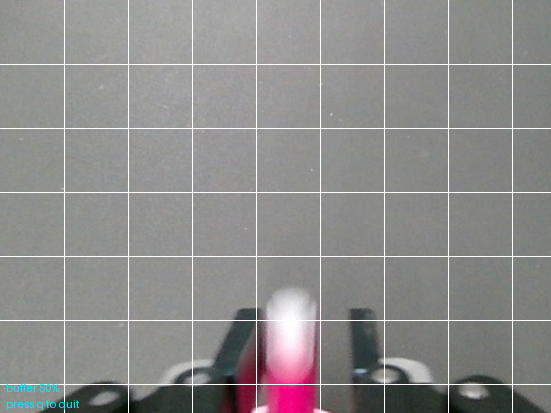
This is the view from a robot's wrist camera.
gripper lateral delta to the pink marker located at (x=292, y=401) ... 0.3 cm to the left
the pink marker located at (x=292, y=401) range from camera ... 15.0 cm
